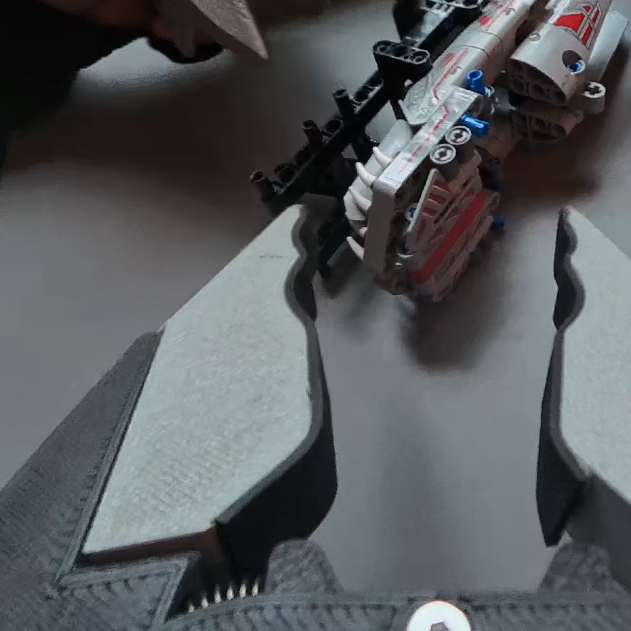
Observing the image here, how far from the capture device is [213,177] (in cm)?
27.2

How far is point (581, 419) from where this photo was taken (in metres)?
0.072

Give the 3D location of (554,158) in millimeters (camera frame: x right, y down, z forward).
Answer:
(95, -64, 200)

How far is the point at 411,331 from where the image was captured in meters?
0.192

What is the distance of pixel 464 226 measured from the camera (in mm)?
171

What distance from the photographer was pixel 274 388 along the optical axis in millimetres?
85

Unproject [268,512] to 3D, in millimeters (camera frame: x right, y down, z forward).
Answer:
(-5, 23, 72)

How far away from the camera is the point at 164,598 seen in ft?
0.210

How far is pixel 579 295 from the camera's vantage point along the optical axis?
0.304 feet

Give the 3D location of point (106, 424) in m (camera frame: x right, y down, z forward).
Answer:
(-0.027, 0.014, 0.085)

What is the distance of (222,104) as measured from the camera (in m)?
0.297

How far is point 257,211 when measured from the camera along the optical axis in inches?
9.88
